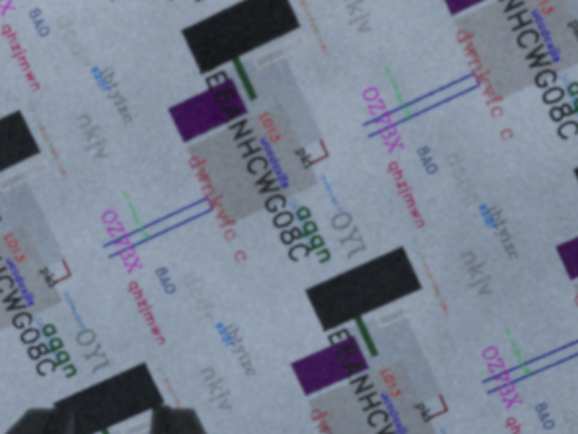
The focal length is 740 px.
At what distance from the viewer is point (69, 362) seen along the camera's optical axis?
5.23 inches

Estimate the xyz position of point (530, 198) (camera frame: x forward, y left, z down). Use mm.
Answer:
(132, -41, -4)

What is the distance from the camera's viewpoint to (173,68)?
12.4 cm

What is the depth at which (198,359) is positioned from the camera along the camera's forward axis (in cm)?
13.4

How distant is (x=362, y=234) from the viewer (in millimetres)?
132

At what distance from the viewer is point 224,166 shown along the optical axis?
128mm

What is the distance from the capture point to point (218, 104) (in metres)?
0.126

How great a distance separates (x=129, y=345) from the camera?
13.3 cm

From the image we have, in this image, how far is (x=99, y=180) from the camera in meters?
0.127

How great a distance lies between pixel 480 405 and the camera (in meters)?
0.139

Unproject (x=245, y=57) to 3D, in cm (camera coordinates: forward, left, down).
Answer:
(12.5, 0.7, -2.7)
